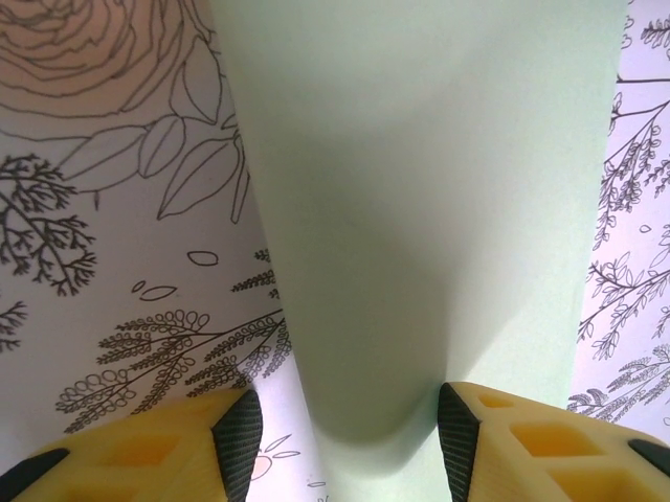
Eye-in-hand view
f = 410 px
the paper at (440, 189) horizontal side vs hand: right
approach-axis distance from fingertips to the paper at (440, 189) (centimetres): 1.4
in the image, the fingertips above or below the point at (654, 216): below
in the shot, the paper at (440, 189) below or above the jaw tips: above
